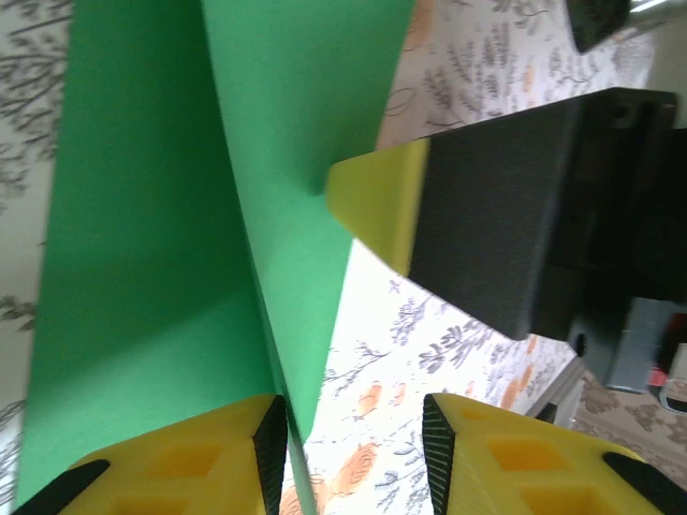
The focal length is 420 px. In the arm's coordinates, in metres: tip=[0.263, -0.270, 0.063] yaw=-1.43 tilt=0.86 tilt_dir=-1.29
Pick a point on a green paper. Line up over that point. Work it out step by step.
Green paper: pixel (151, 340)
Where the gripper would land: (229, 337)
Error right in the image ≈ -0.021 m
Error up in the image ≈ 0.009 m
Image right, in the arm's axes = (cos(yaw), sin(yaw)) = (cos(-1.43), sin(-1.43)) = (0.140, -0.990)
Image up, in the arm's axes = (-sin(yaw), cos(yaw)) = (0.990, 0.140)
Move = error right × image right + error up × image up = -0.021 × (0.140, -0.990) + 0.009 × (0.990, 0.140) = (0.006, 0.022) m
Goal = tip + move = (0.263, -0.270) + (0.006, 0.022) = (0.269, -0.248) m
Distance to move = √(0.006² + 0.022²) = 0.023 m
Already lined up (within 0.02 m)? 0.023 ≥ 0.02, so no
